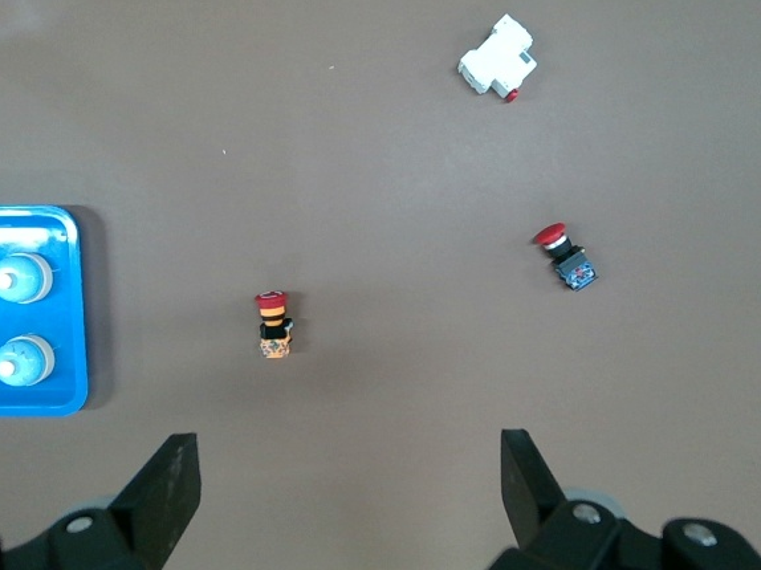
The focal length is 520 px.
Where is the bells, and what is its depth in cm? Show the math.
Position in the image: (20, 277)
Opposite edges: (22, 253), (22, 304)
Apparent span = 304 - 253 = 51 px
True span: about 6.2 cm
Depth = focal length * true span / apparent span = 520 * 6.2 / 51 = 63.2 cm
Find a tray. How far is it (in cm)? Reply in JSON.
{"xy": [68, 305], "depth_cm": 65.6}
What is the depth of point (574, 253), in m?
0.601
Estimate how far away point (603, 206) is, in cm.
62.2
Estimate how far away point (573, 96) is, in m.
0.613
